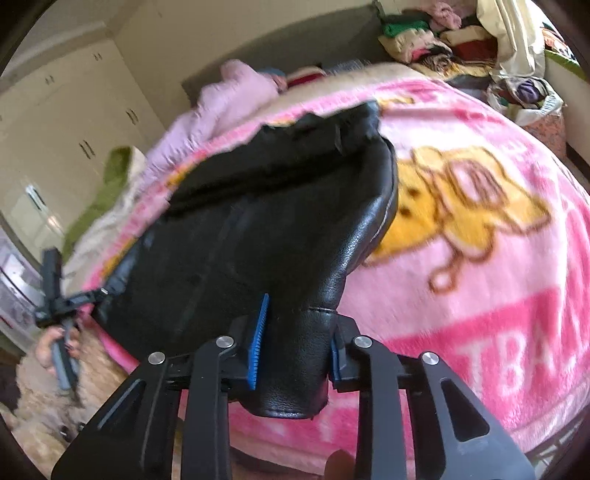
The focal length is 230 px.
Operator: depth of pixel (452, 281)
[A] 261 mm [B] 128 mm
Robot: [B] 128 mm
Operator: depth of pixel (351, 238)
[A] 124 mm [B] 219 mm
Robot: [A] 124 mm
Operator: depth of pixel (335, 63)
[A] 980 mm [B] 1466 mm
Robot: [B] 1466 mm
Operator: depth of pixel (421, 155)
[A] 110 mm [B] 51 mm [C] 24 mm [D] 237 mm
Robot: [D] 237 mm
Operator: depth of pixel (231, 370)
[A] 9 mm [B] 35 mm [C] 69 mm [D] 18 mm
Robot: [C] 69 mm
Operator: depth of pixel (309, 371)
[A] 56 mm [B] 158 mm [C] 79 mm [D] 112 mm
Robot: [C] 79 mm
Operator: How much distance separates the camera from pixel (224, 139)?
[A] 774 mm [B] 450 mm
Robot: [A] 774 mm
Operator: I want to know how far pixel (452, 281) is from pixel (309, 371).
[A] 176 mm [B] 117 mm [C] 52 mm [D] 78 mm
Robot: [B] 117 mm
